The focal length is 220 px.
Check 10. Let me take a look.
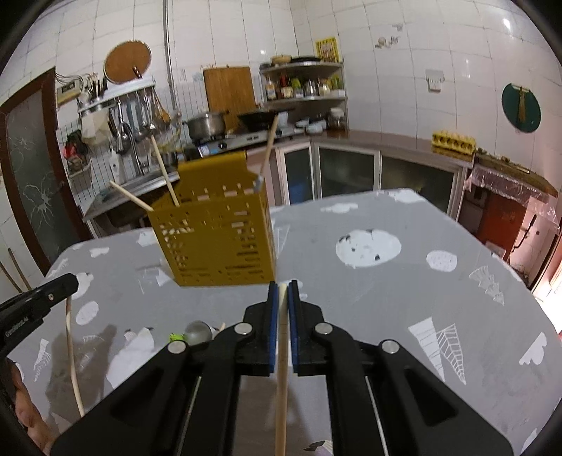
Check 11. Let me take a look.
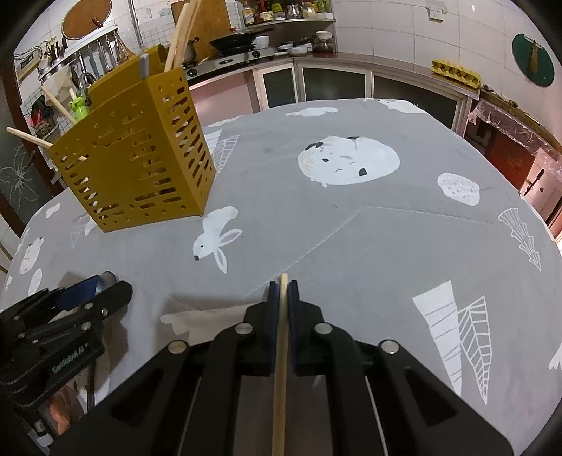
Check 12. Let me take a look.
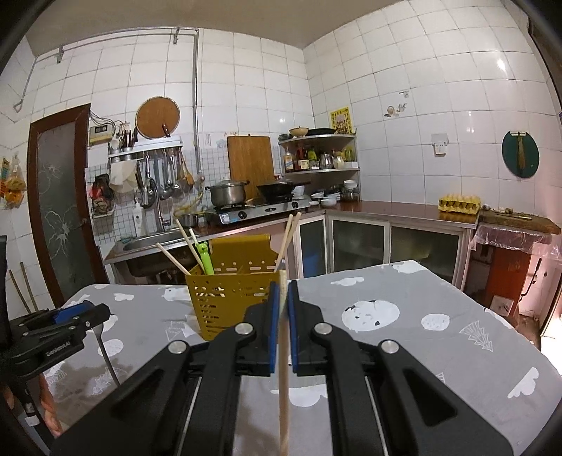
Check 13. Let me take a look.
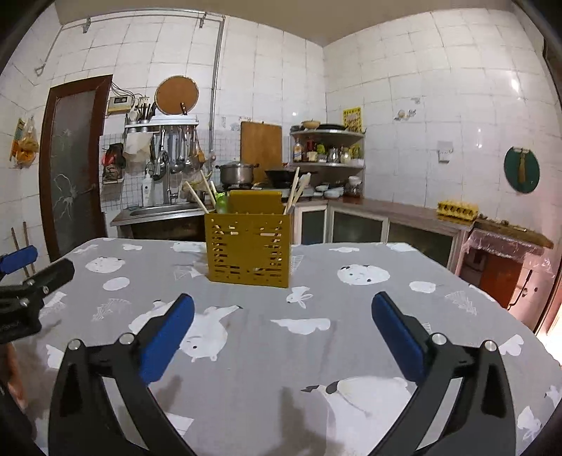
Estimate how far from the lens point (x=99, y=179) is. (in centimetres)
116.7 cm
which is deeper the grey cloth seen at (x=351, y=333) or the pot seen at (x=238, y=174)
the pot
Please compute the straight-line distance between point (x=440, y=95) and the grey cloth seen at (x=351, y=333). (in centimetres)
194.3 cm
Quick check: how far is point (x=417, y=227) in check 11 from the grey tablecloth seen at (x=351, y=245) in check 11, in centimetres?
5.9 cm
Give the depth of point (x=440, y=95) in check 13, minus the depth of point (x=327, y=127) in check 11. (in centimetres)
88.4 cm
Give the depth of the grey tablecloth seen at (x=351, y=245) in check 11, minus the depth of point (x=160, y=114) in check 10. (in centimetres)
-103.2 cm
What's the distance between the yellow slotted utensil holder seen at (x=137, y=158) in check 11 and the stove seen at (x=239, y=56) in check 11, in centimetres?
122.4 cm
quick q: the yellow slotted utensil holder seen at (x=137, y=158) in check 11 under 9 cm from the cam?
no
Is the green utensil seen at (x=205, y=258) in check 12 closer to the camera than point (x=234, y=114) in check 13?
yes
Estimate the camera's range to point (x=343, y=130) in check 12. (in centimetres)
195.5 cm
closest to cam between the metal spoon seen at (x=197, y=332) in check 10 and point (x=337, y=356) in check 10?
point (x=337, y=356) in check 10
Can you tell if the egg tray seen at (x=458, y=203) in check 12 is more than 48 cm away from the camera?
yes
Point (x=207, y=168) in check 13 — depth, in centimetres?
162.9 cm
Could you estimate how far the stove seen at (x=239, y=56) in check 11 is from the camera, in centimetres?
92.2 cm
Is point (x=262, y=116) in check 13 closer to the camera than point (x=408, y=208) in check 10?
no
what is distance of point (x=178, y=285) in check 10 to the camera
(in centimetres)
30.1 cm
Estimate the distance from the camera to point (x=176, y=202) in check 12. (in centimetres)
149.0 cm
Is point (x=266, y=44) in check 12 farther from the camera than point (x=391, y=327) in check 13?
yes
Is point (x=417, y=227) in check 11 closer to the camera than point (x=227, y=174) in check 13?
yes
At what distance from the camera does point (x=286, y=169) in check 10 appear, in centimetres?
143.2 cm
